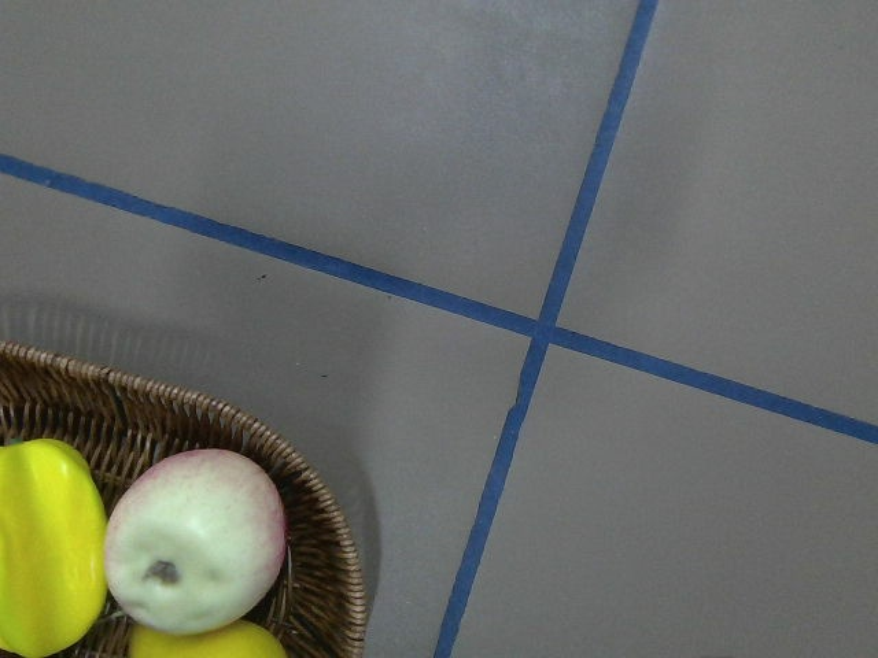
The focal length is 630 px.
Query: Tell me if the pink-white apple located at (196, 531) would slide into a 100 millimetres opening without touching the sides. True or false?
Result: True.
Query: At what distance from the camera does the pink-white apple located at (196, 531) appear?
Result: It's about 27.2 centimetres away.
